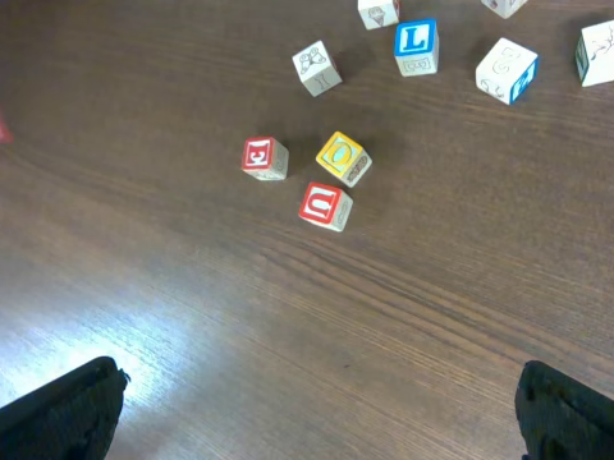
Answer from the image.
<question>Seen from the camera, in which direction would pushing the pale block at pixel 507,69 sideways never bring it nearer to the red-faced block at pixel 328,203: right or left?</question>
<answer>Right</answer>
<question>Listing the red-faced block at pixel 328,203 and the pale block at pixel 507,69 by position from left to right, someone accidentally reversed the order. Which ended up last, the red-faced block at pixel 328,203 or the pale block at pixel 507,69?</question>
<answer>The red-faced block</answer>
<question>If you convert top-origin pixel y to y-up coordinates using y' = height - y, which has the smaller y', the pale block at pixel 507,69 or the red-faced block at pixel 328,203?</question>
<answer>The red-faced block</answer>
